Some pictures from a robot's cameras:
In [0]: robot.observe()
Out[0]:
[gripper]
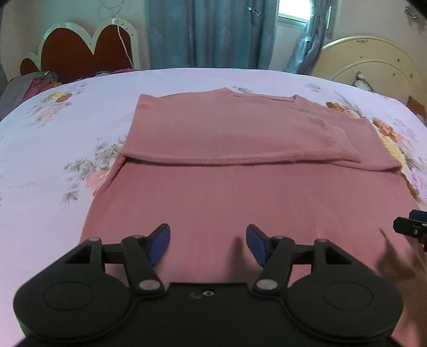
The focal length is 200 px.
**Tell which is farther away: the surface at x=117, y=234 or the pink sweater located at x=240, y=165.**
The pink sweater located at x=240, y=165

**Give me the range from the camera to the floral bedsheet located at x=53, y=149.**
28 centimetres

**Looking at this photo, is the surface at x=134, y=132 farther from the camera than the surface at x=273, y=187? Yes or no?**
Yes

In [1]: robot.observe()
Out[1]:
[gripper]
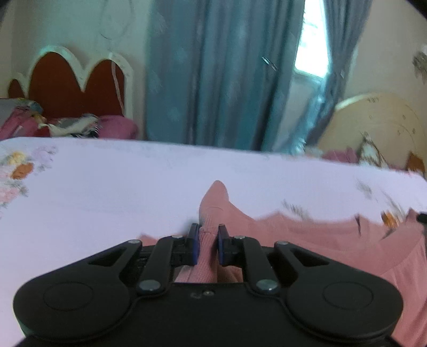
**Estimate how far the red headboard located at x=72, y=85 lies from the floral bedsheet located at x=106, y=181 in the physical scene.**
126 centimetres

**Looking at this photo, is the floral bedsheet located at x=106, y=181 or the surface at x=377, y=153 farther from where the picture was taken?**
The surface at x=377, y=153

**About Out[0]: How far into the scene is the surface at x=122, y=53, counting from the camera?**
114 centimetres

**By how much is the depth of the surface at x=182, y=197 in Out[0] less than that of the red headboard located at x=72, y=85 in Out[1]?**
81 centimetres

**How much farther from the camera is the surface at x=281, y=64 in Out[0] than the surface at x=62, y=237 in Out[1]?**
103 centimetres

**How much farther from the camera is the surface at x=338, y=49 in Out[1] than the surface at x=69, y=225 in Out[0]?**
67 centimetres

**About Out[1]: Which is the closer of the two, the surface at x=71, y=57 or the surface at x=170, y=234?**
The surface at x=170, y=234

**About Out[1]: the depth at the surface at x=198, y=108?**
114 centimetres

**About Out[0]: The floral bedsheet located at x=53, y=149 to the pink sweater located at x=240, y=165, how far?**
33 centimetres

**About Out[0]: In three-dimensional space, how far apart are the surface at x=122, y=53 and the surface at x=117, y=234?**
149 centimetres

